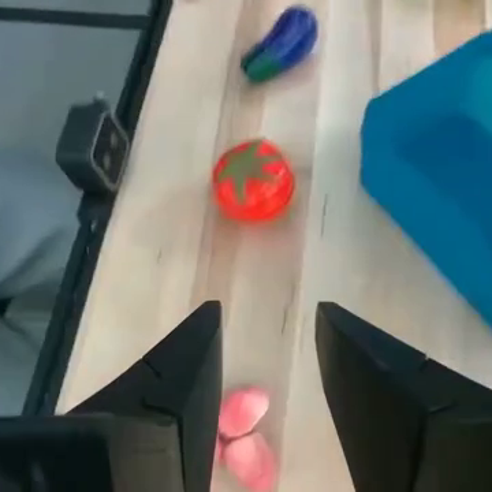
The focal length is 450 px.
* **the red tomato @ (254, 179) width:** 5 cm
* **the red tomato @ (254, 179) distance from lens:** 28 cm
